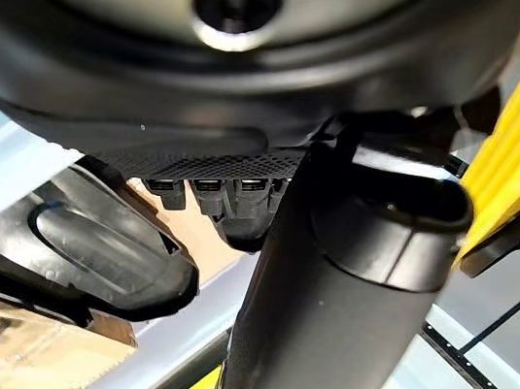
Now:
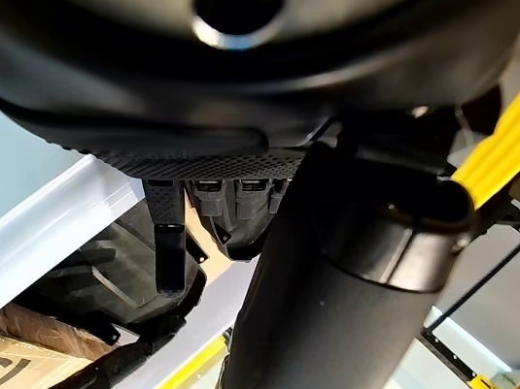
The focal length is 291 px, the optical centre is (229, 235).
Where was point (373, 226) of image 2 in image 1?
on the gripper
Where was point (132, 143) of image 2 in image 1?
on the gripper
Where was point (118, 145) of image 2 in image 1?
on the gripper
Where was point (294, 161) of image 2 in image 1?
on the gripper
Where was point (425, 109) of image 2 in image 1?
on the gripper
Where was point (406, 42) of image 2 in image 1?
on the gripper
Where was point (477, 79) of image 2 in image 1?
on the gripper
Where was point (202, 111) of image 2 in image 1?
on the gripper
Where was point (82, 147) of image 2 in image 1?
on the gripper
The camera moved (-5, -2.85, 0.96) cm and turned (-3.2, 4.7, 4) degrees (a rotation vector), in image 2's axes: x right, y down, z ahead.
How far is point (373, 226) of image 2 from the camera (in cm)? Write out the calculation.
Match in image 1: it moves with the camera, so can't triangulate
Depth by eye: about 4.9 cm
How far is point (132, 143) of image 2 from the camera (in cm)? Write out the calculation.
Match in image 1: it moves with the camera, so can't triangulate
Depth by eye: about 6.2 cm
